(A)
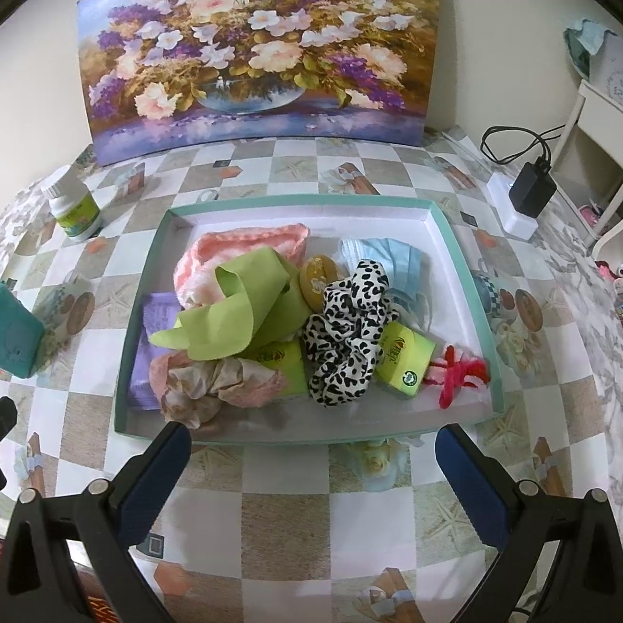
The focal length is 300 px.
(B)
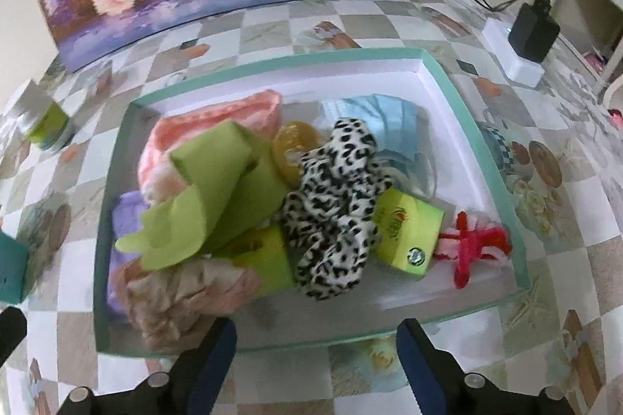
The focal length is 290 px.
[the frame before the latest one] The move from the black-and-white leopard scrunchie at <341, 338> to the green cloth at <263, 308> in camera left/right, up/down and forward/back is 4.5 cm left, 1.6 cm up and 3.4 cm back.
